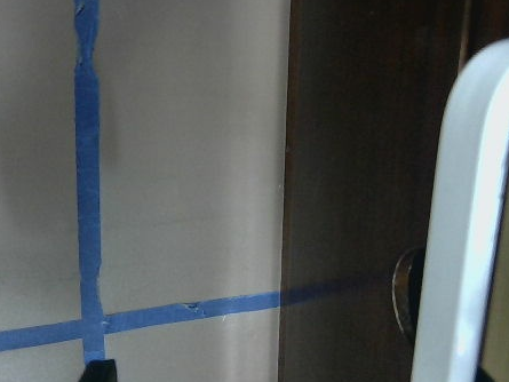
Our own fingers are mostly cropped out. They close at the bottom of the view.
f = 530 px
How far must the arm move sideways so the gripper is aligned with the pale handle at 471,246 (cm)? Round it. Digits only. Positive means right.

4

vertical gripper-frame offset to the pale handle at 471,246 (cm)? Round it. Digits only. Positive means down.

-5

